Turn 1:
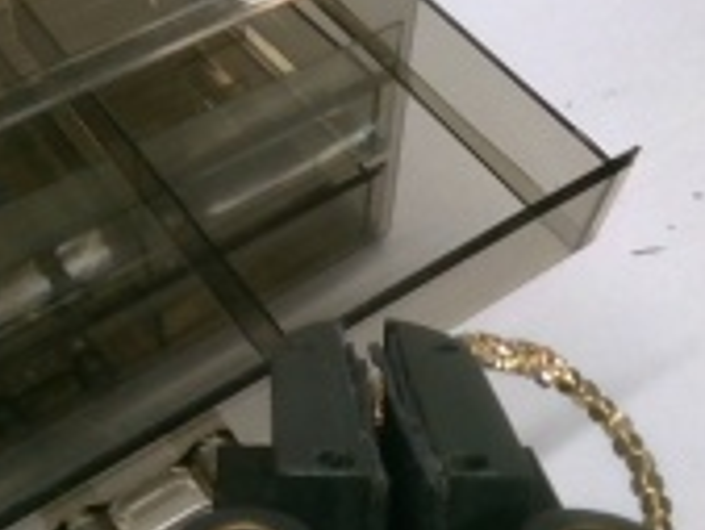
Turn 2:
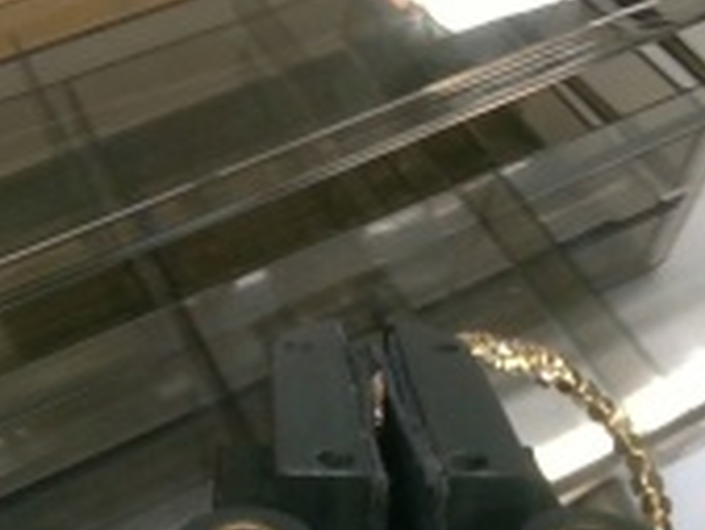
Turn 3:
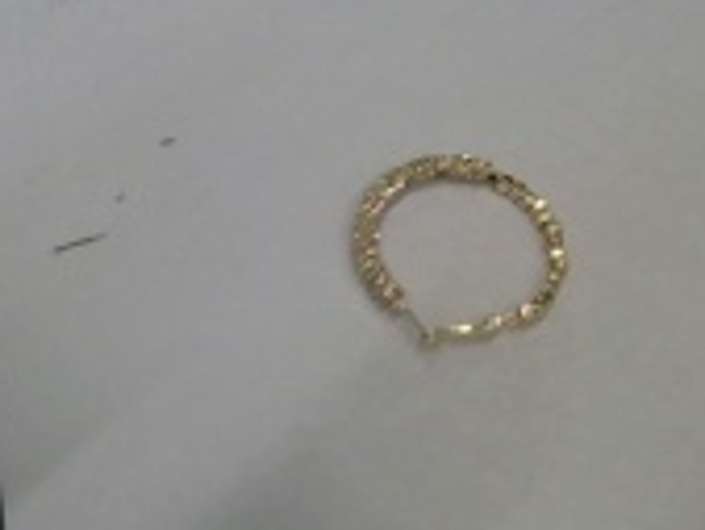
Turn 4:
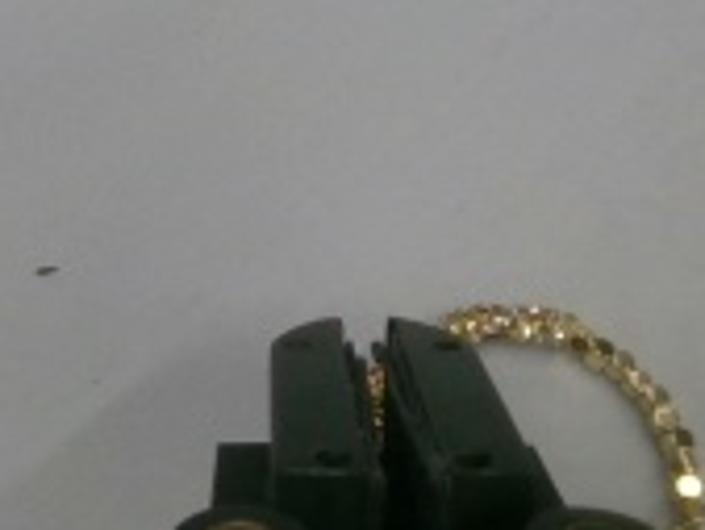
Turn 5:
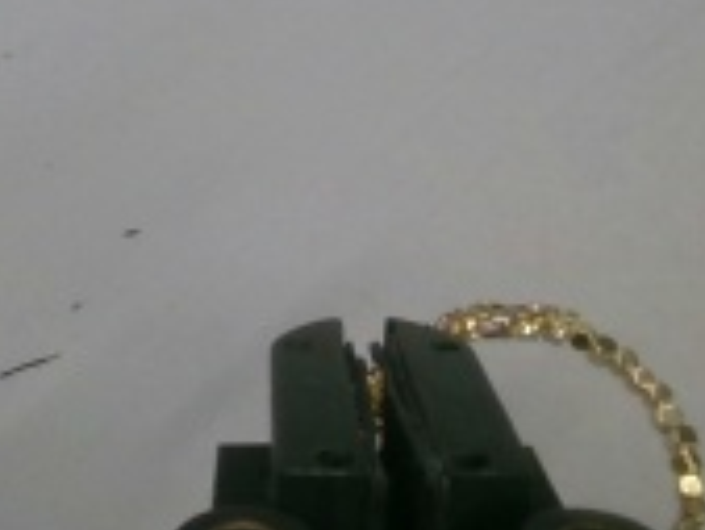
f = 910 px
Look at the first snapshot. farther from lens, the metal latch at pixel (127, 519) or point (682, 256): Point (682, 256)
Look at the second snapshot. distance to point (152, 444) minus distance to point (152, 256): 4.0 cm
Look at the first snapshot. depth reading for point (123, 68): 18.0 cm
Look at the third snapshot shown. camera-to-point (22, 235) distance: 18.1 cm
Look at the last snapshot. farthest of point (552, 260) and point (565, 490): Point (552, 260)
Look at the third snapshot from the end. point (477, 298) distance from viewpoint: 18.3 cm
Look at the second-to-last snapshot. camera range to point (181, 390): 11.2 cm
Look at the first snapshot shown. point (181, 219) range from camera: 22.1 cm
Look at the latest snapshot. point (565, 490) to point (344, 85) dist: 9.4 cm
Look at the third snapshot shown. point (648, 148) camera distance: 21.0 cm
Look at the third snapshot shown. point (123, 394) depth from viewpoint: 16.3 cm
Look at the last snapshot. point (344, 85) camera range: 19.2 cm
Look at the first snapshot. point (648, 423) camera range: 25.7 cm
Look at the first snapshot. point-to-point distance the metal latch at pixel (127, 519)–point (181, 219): 9.5 cm
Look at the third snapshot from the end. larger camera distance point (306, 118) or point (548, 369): Point (306, 118)
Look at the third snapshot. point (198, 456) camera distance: 15.7 cm
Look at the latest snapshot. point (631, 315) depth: 16.9 cm
